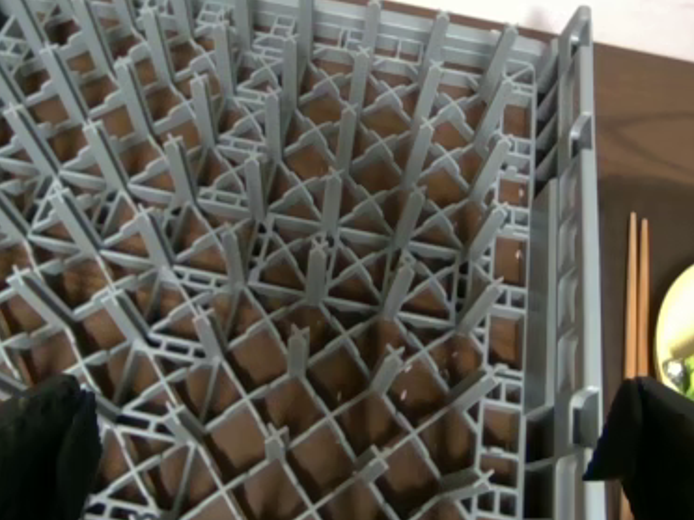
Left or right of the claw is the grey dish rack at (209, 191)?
left
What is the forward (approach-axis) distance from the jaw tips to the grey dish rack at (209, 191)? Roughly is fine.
34 cm
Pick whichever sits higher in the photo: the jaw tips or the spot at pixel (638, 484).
the jaw tips
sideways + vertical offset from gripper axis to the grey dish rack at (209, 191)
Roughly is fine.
10 cm to the left, 12 cm down
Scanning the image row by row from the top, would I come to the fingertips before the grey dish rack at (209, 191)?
no
